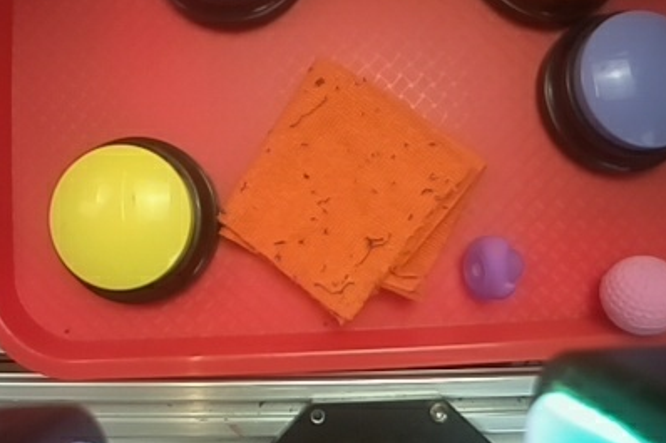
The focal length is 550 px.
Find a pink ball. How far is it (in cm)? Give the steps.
Pixel: (645, 295)
Endpoints: (643, 256), (643, 335)
Apparent size = 335 - 256 = 79 px
Actual size ≈ 3.9 cm
Depth = focal length × actual size / apparent size = 550 × 3.9 / 79 = 27.2 cm
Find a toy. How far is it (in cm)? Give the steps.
Pixel: (494, 269)
Endpoints: (492, 236), (492, 300)
Apparent size = 300 - 236 = 64 px
Actual size ≈ 3.1 cm
Depth = focal length × actual size / apparent size = 550 × 3.1 / 64 = 26.6 cm
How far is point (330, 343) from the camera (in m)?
0.281
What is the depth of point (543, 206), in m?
0.296
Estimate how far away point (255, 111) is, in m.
0.294
